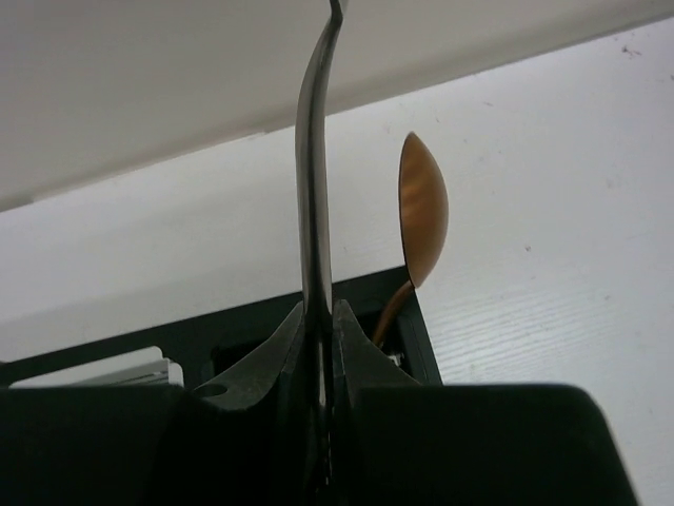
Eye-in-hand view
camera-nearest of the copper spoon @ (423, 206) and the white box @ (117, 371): the copper spoon
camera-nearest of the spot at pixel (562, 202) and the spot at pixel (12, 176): the spot at pixel (562, 202)
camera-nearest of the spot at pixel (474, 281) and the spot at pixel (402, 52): the spot at pixel (474, 281)
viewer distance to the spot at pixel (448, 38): 34.7 cm
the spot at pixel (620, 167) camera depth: 31.4 cm
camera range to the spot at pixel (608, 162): 31.7 cm
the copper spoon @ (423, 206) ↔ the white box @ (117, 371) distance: 13.8 cm
